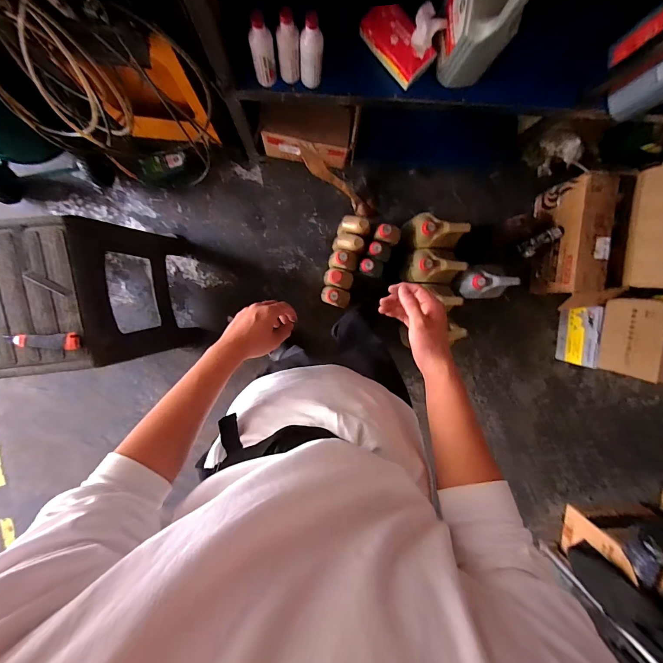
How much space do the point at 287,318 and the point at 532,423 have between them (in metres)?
1.507

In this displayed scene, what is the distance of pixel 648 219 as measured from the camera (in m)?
1.175

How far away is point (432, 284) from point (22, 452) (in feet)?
6.163

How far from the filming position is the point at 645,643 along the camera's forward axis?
1.170m

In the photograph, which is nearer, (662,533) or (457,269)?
(457,269)

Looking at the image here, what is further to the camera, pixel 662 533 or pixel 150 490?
pixel 662 533

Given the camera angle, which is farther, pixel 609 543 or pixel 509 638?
pixel 609 543

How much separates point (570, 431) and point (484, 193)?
1.207 metres

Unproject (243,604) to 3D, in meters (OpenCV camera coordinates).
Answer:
(-0.050, 0.156, 0.183)

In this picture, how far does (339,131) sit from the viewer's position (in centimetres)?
117.8

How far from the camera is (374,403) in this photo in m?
0.487

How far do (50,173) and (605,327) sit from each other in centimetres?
227.3

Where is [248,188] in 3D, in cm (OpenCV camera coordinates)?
(-33.7, -57.7, 132.9)

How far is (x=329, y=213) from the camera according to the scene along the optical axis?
1.354 meters

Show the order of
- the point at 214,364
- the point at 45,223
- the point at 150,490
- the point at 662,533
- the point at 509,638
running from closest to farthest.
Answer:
the point at 509,638 < the point at 150,490 < the point at 214,364 < the point at 45,223 < the point at 662,533

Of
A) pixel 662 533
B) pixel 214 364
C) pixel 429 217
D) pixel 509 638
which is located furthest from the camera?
pixel 662 533

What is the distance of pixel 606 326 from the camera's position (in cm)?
129.9

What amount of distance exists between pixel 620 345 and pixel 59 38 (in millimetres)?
1803

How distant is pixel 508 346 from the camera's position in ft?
4.958

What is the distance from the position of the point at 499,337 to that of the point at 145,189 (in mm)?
1631

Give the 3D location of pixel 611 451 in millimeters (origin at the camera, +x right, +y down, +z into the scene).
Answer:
(1369, 589, 1583)

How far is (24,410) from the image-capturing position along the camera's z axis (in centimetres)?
136.0

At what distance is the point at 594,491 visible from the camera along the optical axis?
1645 mm
